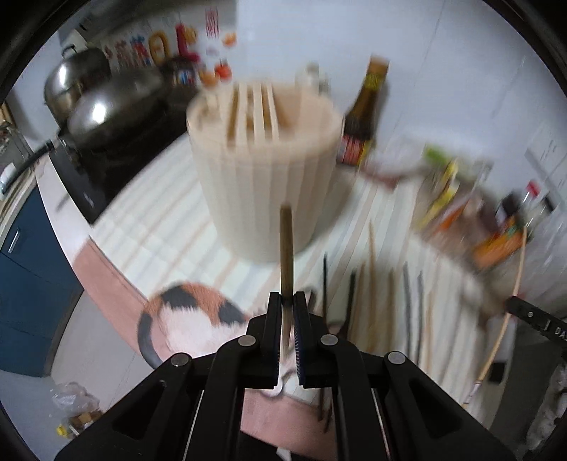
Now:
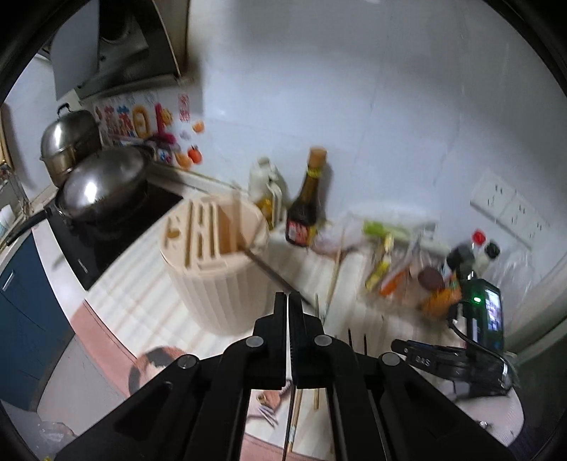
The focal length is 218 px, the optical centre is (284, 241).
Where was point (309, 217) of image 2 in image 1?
[363, 133]
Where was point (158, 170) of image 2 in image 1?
[179, 94]
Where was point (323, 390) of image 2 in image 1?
[378, 337]
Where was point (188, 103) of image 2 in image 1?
[217, 17]
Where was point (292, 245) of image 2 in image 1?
[341, 163]
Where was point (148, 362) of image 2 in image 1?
[163, 303]
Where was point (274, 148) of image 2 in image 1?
[324, 58]
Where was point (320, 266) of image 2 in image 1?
[371, 191]
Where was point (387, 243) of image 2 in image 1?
[453, 169]
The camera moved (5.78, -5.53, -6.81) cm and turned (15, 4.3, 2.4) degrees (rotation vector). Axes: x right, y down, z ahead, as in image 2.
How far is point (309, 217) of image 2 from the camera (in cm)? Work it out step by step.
In image 1: (363, 133)
Lens distortion: too large to triangulate
Depth ≈ 45.6 cm
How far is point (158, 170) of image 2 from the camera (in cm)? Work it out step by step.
In image 1: (179, 94)
Lens distortion: too large to triangulate
Depth ≈ 67.0 cm
